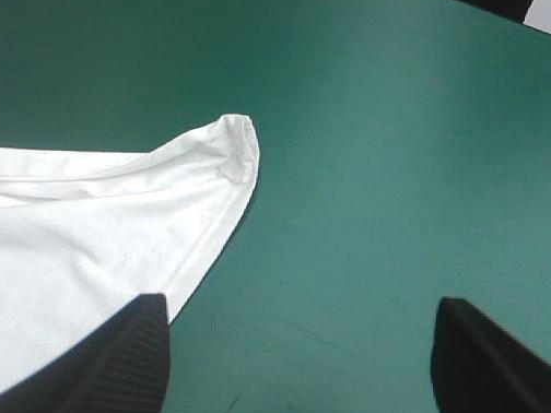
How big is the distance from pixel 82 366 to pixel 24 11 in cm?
48.6

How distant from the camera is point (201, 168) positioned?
416 millimetres

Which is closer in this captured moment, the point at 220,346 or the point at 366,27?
the point at 220,346

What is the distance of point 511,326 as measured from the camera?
38.0 centimetres

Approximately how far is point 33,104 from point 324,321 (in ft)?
0.961

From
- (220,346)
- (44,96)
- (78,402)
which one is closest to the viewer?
(78,402)

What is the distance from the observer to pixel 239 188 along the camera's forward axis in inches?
16.40

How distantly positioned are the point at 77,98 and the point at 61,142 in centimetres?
4.2

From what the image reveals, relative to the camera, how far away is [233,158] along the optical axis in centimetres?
42.4

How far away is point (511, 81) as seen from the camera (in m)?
0.461

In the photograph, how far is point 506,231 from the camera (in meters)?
0.408

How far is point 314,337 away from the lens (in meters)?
0.377

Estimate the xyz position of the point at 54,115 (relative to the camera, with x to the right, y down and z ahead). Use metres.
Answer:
(-0.179, -0.074, 0.447)

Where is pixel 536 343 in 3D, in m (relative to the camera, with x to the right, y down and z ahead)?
(0.181, 0.095, 0.375)

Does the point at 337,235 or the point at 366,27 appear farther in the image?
the point at 366,27

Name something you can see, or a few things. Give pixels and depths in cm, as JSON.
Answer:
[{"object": "T-shirt", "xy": [56, 227], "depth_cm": 40.7}]

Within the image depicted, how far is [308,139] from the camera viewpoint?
43.9cm

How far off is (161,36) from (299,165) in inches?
6.88
